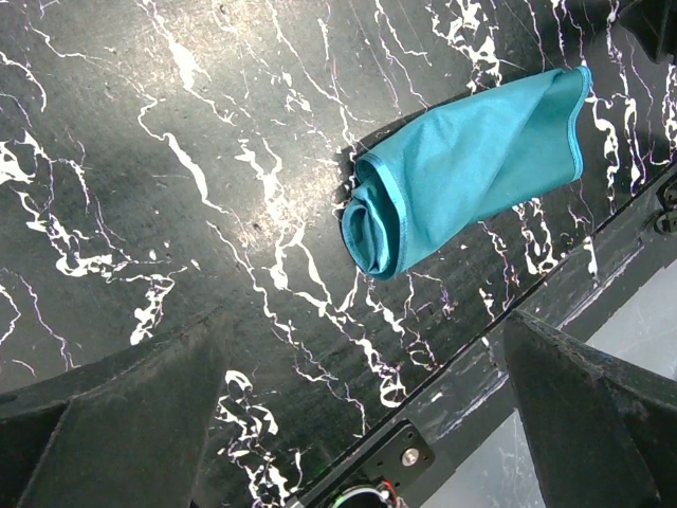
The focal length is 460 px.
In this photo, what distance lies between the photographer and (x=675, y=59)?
1.578ft

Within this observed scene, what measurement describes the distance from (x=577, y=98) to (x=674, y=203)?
0.256 metres

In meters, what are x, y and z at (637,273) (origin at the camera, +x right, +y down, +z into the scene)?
(0.381, 0.025, 0.552)

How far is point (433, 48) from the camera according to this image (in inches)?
14.45

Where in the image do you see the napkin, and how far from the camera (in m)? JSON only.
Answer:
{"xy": [472, 159], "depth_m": 0.378}

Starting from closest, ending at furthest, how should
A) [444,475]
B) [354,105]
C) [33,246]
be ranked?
[33,246], [354,105], [444,475]

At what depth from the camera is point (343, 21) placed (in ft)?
1.097

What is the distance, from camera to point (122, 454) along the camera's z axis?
88 mm

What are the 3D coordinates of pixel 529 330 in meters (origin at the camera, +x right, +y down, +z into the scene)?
(0.052, 0.021, 0.121)

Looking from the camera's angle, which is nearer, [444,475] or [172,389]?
[172,389]

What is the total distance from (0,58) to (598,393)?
0.329m

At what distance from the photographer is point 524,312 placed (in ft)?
1.607

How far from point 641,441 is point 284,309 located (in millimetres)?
317

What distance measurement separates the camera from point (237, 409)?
14.85 inches

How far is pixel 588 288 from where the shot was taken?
521 millimetres

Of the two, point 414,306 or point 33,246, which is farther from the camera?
point 414,306

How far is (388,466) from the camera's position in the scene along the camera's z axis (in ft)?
1.518

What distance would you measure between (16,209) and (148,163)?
7.9 centimetres
